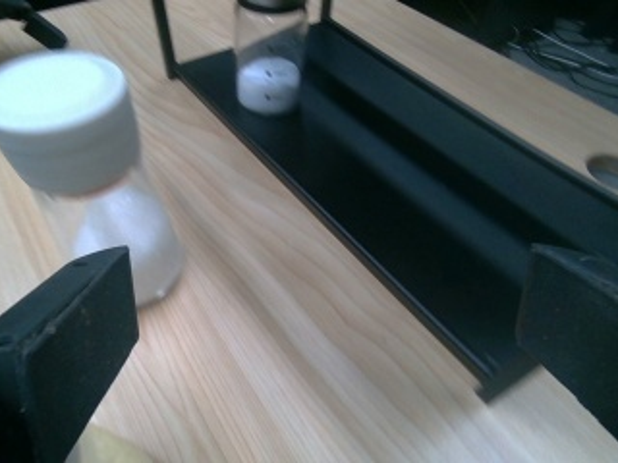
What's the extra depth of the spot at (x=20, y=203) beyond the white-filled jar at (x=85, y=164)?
The spot at (x=20, y=203) is farther by 134 mm.
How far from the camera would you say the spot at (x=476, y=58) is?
Around 490 mm.
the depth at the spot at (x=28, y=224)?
Approximately 285 mm.
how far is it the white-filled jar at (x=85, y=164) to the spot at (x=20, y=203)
Roughly 183 mm.
